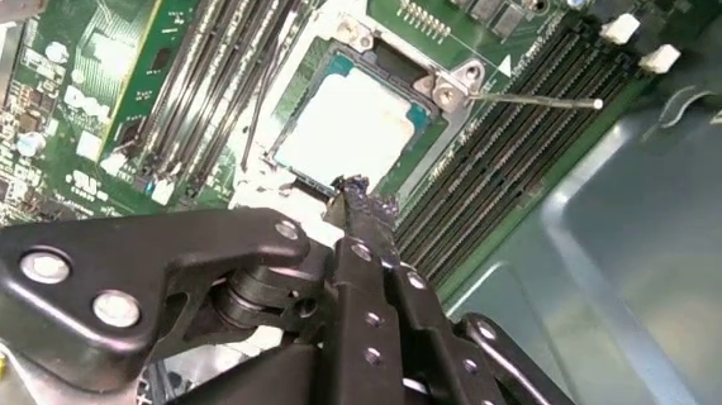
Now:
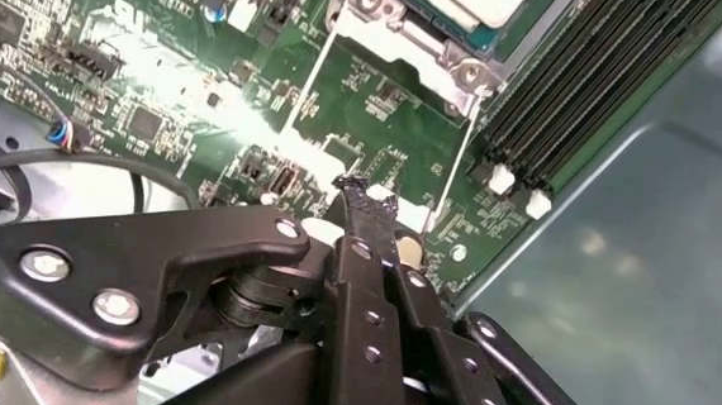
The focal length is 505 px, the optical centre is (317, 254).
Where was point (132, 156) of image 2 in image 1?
hidden
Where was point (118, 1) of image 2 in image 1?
[76, 172]
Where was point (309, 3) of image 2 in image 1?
[220, 173]
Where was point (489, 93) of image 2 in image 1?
hidden
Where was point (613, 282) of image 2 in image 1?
hidden
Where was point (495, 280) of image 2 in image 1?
hidden
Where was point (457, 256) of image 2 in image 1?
hidden
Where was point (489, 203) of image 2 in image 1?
hidden
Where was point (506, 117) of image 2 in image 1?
hidden
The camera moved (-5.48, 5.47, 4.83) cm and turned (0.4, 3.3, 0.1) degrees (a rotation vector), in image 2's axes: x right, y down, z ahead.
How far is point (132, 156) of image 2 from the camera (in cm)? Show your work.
In image 1: hidden, so can't triangulate
Depth ≈ 21.1 cm
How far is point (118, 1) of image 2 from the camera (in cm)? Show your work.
In image 1: (76, 172)
Lens distortion: small
Corrected for the turn = (76, 172) rotated by (-0.4, -3.3, -0.1) degrees = (39, 174)
Disparity in y = 174 - 1 = 173 px
Pixels from centre = 174 - 254 = -80 px
Depth = (focal length · move down - pixels from centre · move ahead) / disparity = (505 · 5.47 - (-80) · 4.83) / 173 = (2762.35 - (-386.4)) / 173 = 3148.75 / 173 = 18.2 cm
